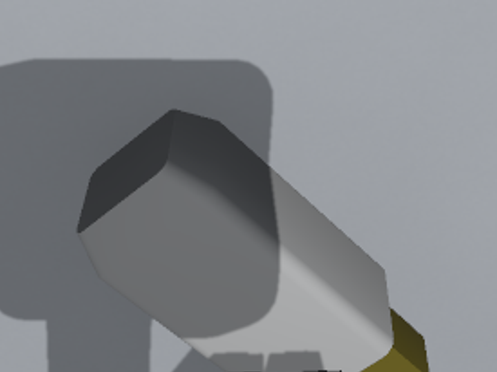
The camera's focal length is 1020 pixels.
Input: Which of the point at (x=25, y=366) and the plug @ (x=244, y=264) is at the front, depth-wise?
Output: plug @ (x=244, y=264)
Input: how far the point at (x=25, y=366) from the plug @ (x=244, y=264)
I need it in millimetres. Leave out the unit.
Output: 54
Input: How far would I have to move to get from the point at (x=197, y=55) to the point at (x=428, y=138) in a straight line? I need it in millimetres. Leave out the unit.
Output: 34
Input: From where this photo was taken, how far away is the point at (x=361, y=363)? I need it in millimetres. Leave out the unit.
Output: 140
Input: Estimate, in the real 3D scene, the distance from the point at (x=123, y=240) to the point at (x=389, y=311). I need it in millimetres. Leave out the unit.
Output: 40
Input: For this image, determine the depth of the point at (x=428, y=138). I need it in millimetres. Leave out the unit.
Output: 140
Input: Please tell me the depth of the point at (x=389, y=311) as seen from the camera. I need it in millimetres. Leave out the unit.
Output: 144
